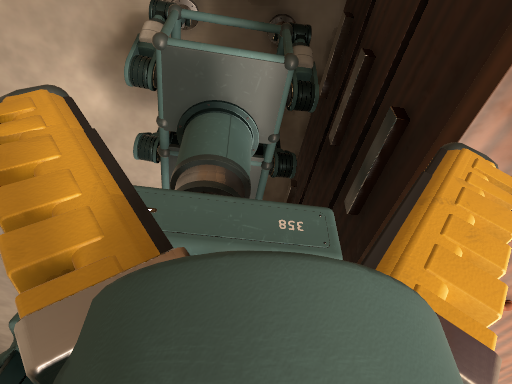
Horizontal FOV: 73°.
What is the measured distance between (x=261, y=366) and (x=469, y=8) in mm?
589

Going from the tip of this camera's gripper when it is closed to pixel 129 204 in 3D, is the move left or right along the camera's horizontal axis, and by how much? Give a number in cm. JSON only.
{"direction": "left", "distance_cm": 2.8}

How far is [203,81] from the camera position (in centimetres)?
74.2

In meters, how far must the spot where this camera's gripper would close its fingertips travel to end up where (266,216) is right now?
0.365

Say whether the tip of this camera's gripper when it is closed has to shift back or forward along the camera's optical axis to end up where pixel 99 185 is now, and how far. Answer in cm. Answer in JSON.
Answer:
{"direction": "back", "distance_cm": 4.3}

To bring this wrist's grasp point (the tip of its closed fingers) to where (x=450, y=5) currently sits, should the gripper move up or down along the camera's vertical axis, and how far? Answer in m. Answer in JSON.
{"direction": "up", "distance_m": 0.264}

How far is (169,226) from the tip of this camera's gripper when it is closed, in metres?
0.347

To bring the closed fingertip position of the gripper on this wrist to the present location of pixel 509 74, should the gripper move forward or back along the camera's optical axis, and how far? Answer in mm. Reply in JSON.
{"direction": "forward", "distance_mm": 249}

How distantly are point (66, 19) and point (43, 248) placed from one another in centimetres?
133.9

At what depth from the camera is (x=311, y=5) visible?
1.093 meters

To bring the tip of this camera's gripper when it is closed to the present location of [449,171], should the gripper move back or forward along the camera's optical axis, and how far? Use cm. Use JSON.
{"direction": "back", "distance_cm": 1.9}

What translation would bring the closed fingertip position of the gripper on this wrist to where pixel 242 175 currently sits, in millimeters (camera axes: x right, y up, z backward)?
(-27, 19, -561)

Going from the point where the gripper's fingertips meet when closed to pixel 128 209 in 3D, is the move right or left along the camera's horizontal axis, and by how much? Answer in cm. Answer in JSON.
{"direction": "left", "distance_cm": 2.8}

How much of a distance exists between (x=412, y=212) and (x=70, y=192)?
0.257ft

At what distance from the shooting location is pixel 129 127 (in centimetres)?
142.1

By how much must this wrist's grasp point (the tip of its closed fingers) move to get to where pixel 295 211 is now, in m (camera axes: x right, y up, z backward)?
(0.055, -0.041, -0.377)

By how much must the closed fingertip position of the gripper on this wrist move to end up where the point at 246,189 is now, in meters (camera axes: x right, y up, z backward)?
(-0.020, -0.008, -0.588)

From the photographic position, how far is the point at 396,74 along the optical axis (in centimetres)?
66.3

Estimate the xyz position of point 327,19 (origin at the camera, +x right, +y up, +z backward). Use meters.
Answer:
(0.230, 0.555, -1.122)

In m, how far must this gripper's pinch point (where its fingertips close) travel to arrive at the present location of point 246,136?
0.669
